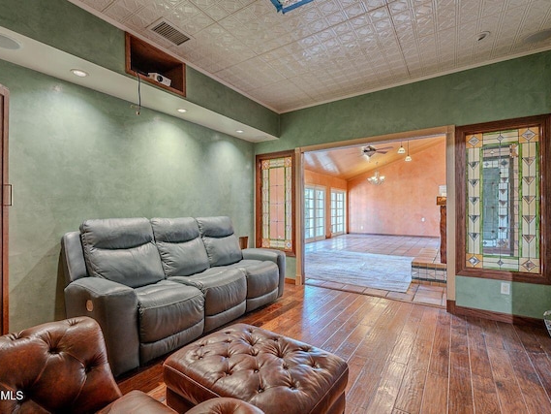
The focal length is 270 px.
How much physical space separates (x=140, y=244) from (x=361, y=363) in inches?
87.0

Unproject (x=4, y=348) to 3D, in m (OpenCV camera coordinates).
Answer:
(-0.94, 0.49, 0.89)

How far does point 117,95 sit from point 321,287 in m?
3.60

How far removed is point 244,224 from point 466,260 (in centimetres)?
298

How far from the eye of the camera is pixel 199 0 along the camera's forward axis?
2003 millimetres

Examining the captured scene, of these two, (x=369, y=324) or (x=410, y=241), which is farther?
(x=410, y=241)

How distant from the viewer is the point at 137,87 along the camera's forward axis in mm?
2520

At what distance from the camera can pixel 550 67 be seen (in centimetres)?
273

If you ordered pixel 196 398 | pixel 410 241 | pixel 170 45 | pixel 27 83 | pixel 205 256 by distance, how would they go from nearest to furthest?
pixel 196 398 → pixel 27 83 → pixel 170 45 → pixel 205 256 → pixel 410 241

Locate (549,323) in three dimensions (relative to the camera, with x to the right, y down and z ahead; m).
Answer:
(2.58, 1.10, 2.67)

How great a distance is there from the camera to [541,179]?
278cm

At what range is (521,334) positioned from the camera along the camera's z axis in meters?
2.65

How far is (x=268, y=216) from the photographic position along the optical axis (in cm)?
466

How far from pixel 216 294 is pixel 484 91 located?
351 cm

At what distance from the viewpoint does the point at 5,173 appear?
65.7 inches

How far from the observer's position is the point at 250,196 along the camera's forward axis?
181 inches

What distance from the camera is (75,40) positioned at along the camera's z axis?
6.44ft

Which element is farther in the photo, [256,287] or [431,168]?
[431,168]

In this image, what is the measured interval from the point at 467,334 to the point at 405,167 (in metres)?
10.4

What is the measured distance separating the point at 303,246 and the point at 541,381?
285 centimetres

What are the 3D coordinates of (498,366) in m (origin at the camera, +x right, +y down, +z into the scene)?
(1.66, 1.19, 2.09)

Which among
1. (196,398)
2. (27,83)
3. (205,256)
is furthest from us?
(205,256)

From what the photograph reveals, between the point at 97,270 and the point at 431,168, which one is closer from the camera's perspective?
the point at 97,270
